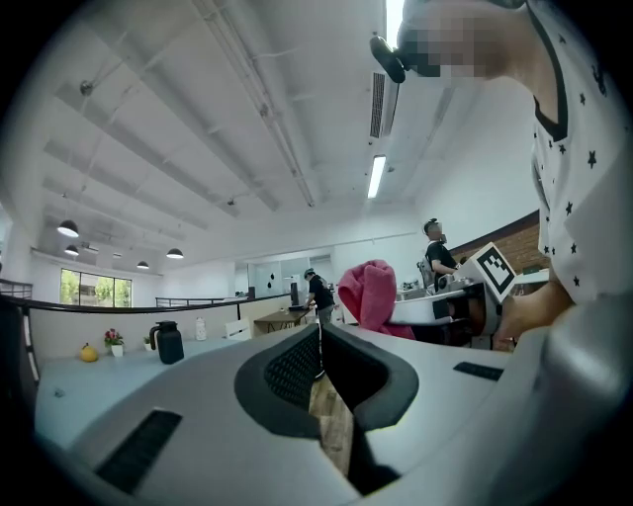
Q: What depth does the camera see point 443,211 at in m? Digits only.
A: 2.62
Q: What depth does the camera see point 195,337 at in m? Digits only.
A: 0.93
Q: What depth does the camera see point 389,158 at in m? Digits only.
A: 2.46
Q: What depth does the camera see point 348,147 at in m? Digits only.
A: 2.43
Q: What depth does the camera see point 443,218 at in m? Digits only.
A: 2.65
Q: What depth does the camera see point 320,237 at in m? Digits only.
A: 4.07
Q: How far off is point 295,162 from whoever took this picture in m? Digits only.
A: 2.51
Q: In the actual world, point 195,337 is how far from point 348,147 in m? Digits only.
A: 3.43
